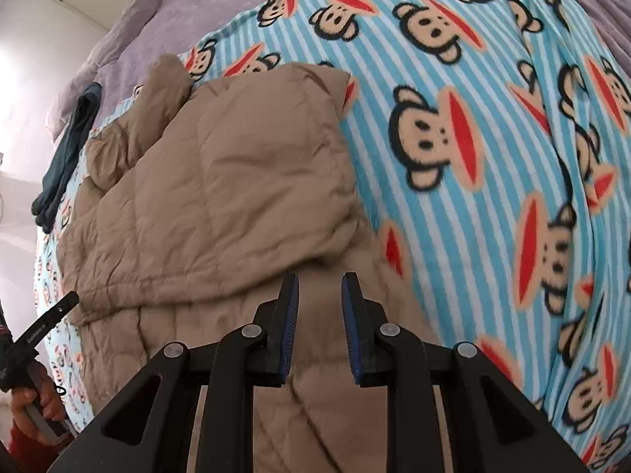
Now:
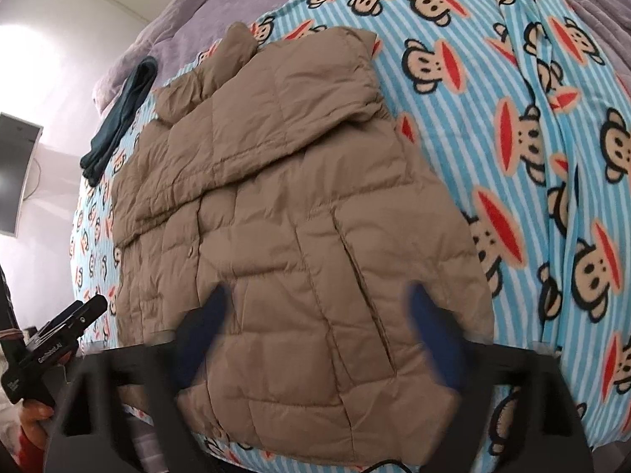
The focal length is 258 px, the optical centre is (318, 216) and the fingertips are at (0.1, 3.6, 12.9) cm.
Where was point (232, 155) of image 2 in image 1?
[159, 276]
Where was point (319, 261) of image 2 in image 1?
[281, 430]
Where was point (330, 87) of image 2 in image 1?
[277, 188]
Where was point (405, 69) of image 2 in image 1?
[395, 142]
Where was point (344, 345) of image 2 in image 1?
out of view
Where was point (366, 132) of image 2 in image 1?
[333, 275]
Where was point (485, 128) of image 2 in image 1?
[505, 247]
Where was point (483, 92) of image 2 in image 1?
[506, 184]
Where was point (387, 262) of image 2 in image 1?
[355, 445]
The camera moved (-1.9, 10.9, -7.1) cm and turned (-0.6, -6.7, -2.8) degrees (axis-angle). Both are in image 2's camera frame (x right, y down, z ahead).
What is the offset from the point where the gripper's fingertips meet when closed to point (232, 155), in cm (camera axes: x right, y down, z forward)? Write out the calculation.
In image 1: (159, 276)
Lens distortion: too large to triangulate
Depth: about 26.9 cm
Right of the camera: about -9.5 cm
Down from the camera: about -6.7 cm
Offset = (right, down, depth) - fingertips = (-9.5, -6.7, 26.9) - (0.1, 3.6, 12.9) = (-9.6, -10.3, 14.0) cm
Would closing now pinch that exact spot? no
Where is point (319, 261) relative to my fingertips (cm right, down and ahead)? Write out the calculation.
In image 1: (281, 430)
Lens distortion: too large to triangulate
Depth: about 20.6 cm
Right of the camera = (x - centre x) * depth / focal length = (319 - 318) * 20.6 / 258 = 0.1 cm
Down from the camera = (y - centre y) * depth / focal length = (261 - 216) * 20.6 / 258 = 3.6 cm
Offset = (right, down, depth) - fingertips = (0.1, 3.6, 20.6) - (0.1, 3.6, 12.9) = (0.0, 0.0, 7.7) cm
Would closing now pinch that exact spot? no
